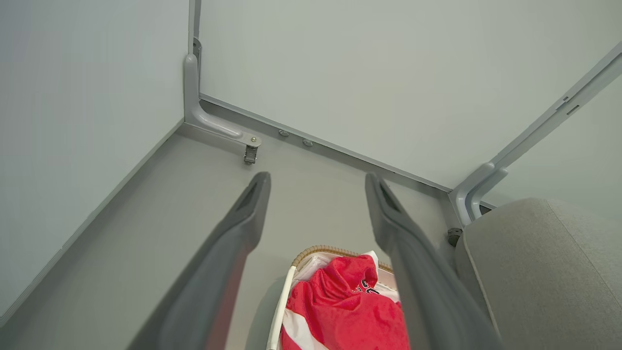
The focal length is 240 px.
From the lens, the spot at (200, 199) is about 57.1 centimeters away.
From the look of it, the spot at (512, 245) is 51.3 centimeters from the camera.
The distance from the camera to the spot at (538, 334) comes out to 40.6 centimeters.
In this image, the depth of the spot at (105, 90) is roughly 32.7 centimeters.
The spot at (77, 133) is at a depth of 30.6 centimeters.
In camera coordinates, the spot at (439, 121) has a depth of 68.7 centimeters.
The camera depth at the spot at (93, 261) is 41.2 centimeters.
